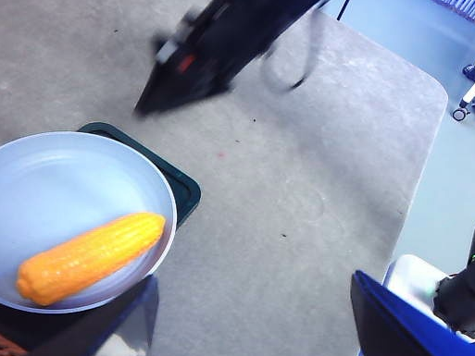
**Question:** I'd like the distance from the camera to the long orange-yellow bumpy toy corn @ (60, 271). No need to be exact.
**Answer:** 36 centimeters

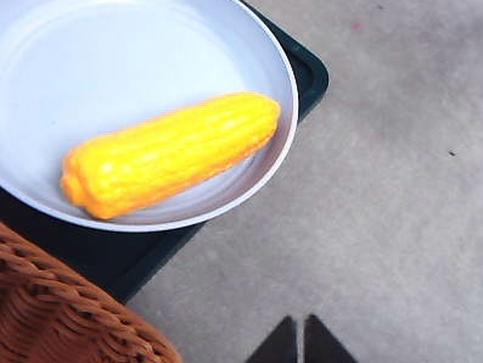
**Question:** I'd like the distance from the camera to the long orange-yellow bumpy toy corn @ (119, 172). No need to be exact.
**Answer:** 30 centimeters

